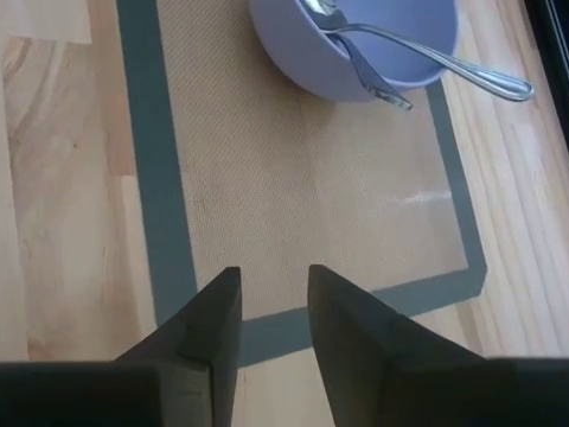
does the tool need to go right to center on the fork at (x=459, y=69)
Yes.
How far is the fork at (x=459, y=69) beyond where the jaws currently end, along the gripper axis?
6.0 in more.
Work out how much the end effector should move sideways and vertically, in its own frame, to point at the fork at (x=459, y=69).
Shift 4.8 in right and 2.3 in up.
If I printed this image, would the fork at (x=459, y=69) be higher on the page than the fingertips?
Yes.
